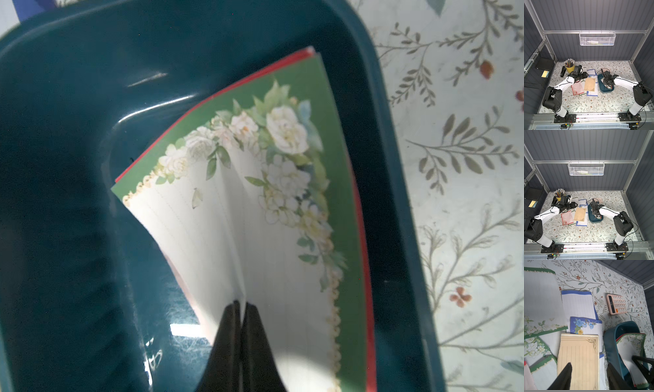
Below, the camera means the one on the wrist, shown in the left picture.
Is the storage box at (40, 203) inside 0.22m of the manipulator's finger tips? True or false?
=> true
